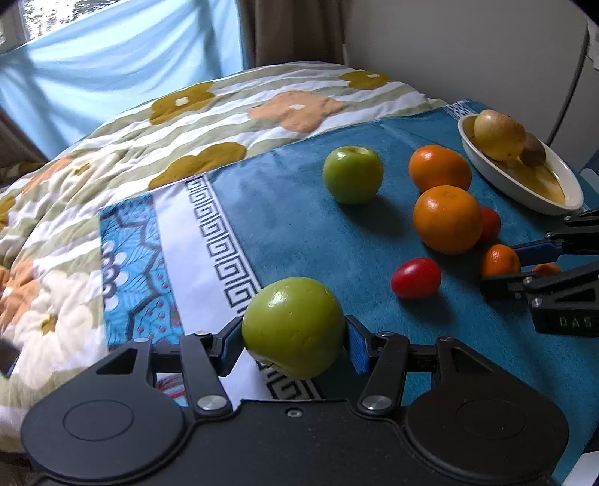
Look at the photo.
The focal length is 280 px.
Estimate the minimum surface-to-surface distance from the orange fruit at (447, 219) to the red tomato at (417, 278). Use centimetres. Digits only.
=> 2.0
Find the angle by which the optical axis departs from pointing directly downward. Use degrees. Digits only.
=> 39
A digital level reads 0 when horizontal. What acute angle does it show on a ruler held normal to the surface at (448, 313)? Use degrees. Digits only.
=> 90
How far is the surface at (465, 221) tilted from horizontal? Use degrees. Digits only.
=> 38
